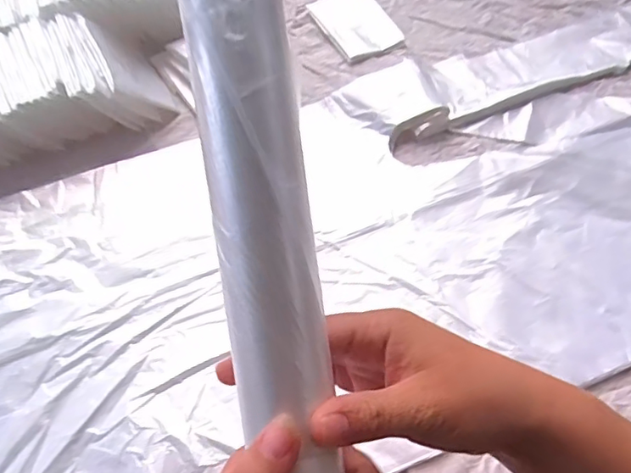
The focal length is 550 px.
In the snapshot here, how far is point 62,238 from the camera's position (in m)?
0.431

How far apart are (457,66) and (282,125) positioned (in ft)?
1.119

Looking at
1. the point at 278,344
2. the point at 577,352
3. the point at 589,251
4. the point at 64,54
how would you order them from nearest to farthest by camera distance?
the point at 278,344 → the point at 577,352 → the point at 589,251 → the point at 64,54

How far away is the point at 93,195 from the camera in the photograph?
1.487 feet

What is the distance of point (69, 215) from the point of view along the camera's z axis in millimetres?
443

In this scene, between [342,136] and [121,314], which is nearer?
[121,314]

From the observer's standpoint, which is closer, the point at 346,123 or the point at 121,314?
the point at 121,314

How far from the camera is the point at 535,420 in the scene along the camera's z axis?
228 mm

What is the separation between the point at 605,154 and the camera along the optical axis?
0.464m

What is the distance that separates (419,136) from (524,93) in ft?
0.356

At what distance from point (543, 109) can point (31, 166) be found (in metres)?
0.441

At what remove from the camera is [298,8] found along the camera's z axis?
574 mm

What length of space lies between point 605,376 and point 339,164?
0.851 feet

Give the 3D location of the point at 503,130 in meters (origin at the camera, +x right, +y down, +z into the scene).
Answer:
(0.166, -0.091, 0.494)

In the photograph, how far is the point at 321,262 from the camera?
1.365 ft

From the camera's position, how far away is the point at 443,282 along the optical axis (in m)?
0.406

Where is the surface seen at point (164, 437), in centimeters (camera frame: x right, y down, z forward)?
(-9.7, 13.0, 34.9)

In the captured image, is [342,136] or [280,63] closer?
[280,63]

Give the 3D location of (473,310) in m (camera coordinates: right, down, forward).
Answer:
(0.115, 0.055, 0.391)

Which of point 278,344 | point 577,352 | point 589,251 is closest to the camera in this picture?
point 278,344

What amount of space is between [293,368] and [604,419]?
143 mm

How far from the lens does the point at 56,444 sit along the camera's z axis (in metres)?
0.347

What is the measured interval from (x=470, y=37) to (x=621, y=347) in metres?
0.331
